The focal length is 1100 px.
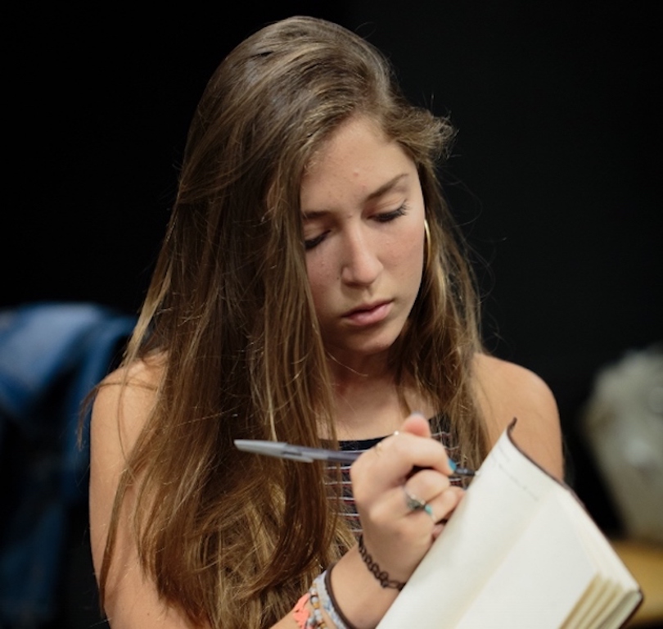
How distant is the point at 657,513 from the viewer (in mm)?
2688

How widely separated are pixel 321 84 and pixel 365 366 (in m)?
0.38

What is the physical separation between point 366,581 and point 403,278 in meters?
0.38

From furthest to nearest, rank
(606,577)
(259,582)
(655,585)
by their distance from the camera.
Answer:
(655,585) > (259,582) > (606,577)

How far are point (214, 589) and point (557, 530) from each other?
467 millimetres

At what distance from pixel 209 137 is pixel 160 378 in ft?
1.01

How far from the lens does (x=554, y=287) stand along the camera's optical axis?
276 cm

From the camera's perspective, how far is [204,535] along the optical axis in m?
1.26

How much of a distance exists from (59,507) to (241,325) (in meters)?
0.95

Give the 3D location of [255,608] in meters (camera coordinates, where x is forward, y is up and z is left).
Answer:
(1.22, -0.33, 0.08)

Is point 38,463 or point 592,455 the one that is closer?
point 38,463

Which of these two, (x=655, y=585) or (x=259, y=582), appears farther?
(x=655, y=585)

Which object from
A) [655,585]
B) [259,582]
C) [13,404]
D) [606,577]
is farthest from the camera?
[655,585]

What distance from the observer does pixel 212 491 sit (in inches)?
50.6

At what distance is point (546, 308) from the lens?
2.75m

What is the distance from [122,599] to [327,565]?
9.4 inches

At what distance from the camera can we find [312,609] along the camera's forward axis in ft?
3.52

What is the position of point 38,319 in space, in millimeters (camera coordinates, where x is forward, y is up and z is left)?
(2047, -10, 546)

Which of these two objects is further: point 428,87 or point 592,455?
point 592,455

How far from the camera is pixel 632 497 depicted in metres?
2.73

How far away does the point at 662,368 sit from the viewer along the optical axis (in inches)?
108

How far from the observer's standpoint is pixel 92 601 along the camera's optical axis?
1712 mm

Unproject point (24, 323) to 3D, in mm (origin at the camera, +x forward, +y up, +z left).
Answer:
(2053, -16, 575)
